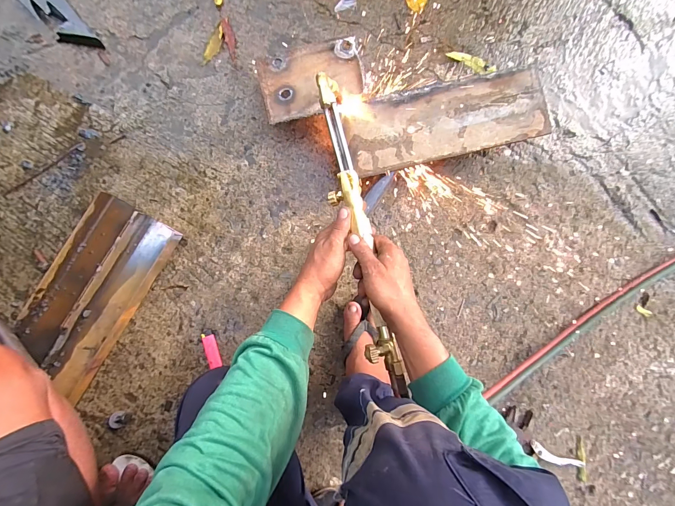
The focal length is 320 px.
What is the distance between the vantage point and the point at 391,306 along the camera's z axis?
393 mm

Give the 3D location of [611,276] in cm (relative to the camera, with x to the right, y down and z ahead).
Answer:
(59.9, 5.1, 69.8)

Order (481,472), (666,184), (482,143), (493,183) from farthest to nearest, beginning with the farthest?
(666,184) → (493,183) → (482,143) → (481,472)

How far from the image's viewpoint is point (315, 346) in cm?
61.3

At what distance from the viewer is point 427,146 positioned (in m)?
0.584

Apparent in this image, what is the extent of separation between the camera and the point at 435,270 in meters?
0.632

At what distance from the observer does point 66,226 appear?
627 millimetres

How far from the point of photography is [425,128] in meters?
0.585

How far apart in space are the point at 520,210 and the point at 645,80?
0.450 metres

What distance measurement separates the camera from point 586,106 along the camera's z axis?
69.6 cm

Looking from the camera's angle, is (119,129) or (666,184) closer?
(119,129)

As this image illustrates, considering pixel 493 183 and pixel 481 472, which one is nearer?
pixel 481 472

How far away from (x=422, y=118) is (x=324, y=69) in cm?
20.4

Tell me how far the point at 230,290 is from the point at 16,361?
298 mm

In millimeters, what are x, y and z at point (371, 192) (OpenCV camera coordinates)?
(64, -115, 605)

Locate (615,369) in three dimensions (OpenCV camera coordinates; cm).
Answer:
(63.3, 26.5, 72.5)

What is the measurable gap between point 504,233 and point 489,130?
0.204m

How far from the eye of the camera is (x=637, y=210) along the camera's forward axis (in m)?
0.713

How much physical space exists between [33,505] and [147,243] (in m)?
0.400

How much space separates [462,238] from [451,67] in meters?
0.370

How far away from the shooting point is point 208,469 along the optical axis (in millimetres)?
289

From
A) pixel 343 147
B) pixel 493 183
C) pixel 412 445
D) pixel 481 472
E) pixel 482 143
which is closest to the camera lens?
pixel 481 472
